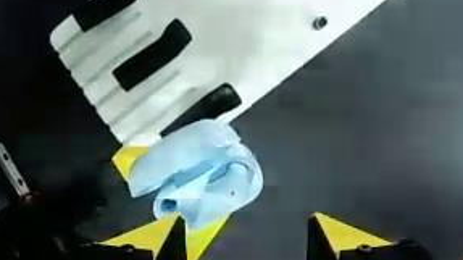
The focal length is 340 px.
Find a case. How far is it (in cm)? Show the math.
Location: (199, 175)
Edge pixels: (153, 200), (248, 147)
Size in pixels = sqrt((248 - 153)**2 + (200 - 147)**2) = 109 px
Real size ~ 4.6 cm
Depth = focal length * real size / size in pixels = 340 * 4.6 / 109 = 14.3 cm
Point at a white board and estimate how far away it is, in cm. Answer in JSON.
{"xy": [231, 12], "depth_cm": 28.3}
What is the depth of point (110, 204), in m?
0.280
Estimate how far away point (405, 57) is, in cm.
31.7
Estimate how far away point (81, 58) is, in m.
0.264
